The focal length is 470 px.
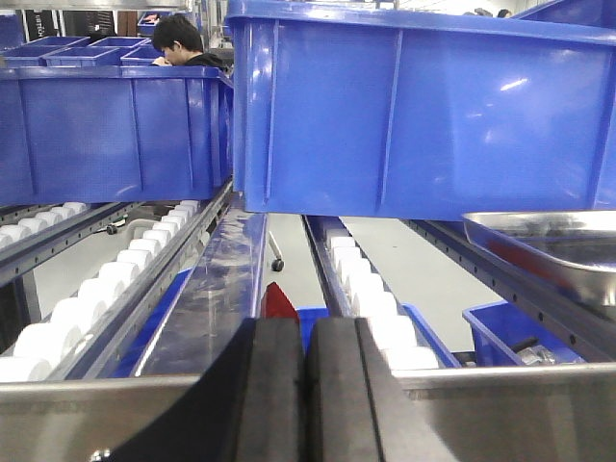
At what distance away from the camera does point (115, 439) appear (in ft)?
0.546

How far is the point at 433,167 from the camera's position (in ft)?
1.384

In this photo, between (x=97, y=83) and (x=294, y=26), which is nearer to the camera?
(x=294, y=26)

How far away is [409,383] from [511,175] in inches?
12.47

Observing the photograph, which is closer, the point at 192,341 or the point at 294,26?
the point at 192,341

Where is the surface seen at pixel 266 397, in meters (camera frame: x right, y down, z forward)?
(-0.005, 0.030, 0.078)

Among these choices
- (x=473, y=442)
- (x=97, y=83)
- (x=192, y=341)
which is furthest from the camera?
(x=97, y=83)

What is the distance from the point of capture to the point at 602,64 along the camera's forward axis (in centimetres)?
40.3

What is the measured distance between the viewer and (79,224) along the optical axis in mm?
573

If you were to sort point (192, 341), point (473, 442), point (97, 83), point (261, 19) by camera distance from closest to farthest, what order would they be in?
1. point (473, 442)
2. point (192, 341)
3. point (261, 19)
4. point (97, 83)

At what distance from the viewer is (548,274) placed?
302 millimetres

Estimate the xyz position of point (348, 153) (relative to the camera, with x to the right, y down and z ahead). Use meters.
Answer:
(0.045, -0.050, 0.412)

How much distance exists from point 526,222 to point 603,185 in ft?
0.310

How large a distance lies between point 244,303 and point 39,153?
0.456 metres

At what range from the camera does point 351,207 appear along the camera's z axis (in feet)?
1.397

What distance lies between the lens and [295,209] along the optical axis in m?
0.422

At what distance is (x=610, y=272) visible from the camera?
0.886 ft

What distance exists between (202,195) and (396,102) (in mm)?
321

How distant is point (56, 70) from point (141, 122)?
0.116 m

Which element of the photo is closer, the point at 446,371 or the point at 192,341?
the point at 446,371

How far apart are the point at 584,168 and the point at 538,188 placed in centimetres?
4.4

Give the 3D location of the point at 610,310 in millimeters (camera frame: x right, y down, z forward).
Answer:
(184, 58, 280)

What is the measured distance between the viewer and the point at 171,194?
2.063 ft
